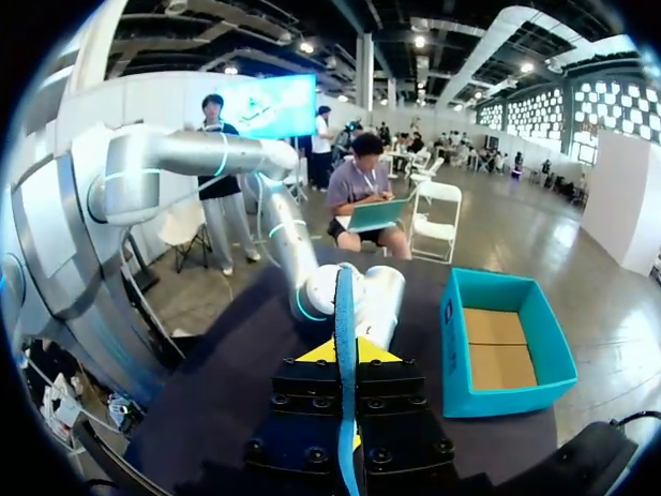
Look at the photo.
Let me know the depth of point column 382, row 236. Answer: 1.47 m
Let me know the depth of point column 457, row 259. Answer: 2.23 m
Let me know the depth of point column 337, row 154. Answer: 3.97 m
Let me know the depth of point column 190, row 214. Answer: 2.28 m
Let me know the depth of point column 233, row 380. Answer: 0.43 m
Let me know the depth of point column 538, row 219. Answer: 3.18 m
